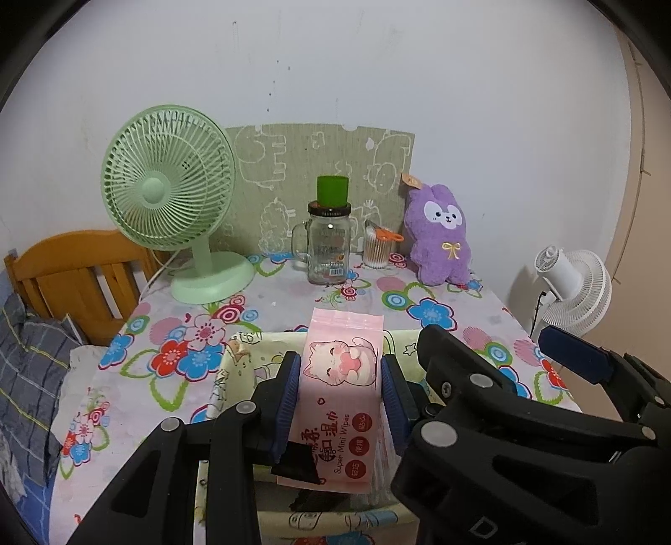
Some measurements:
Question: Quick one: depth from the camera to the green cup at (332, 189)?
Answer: 38.4 cm

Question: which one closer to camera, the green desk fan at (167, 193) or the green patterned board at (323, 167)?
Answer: The green desk fan

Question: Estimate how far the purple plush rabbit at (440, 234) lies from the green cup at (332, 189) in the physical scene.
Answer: 22.4 cm

